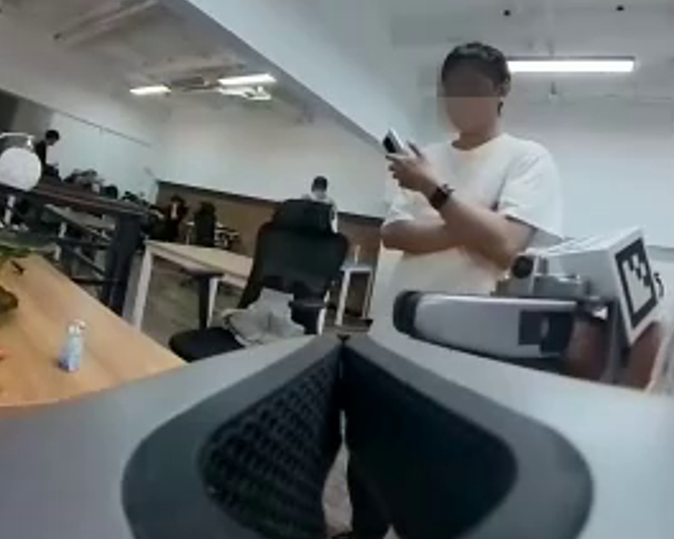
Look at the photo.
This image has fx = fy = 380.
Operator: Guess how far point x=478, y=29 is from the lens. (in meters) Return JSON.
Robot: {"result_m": 3.19}
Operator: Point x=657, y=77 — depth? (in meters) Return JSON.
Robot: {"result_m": 3.05}
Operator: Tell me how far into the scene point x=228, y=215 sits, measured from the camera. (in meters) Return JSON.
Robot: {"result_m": 5.73}
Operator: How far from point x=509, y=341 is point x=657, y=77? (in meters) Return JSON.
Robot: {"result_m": 4.75}
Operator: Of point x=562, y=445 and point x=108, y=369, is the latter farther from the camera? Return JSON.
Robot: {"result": true}
